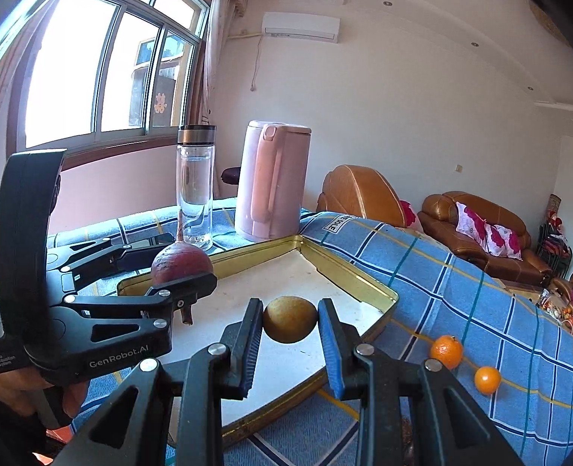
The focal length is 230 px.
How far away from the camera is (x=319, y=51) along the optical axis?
1.868m

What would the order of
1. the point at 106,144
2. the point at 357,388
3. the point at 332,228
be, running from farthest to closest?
the point at 106,144, the point at 332,228, the point at 357,388

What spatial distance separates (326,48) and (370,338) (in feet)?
8.745

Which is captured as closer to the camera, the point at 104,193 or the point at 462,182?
the point at 104,193

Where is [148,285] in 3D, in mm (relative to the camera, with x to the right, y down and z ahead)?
(-164, 60, 232)

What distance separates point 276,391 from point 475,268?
0.392 meters

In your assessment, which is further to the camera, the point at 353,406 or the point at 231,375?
the point at 353,406

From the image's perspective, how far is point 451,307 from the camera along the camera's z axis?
27.7 centimetres

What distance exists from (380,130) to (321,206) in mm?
1090

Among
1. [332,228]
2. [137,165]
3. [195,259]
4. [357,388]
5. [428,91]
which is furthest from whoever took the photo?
[428,91]

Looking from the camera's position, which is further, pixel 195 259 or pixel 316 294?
pixel 316 294

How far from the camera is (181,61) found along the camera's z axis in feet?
5.174

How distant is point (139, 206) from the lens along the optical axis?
134.7 cm

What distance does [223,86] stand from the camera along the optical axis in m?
2.113

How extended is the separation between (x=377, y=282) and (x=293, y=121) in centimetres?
232.7

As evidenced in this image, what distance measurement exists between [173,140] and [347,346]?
1.859m

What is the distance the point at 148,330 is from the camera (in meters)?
0.088

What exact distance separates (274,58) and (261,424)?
107.05 inches

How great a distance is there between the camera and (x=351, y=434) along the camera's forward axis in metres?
0.135

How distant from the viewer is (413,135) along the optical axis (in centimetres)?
211.7

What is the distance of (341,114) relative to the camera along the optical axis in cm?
214.7

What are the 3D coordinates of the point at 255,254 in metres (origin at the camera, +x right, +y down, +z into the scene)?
(-0.045, 0.032, 0.336)

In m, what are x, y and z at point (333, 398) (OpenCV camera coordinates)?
(0.044, 0.155, 0.174)
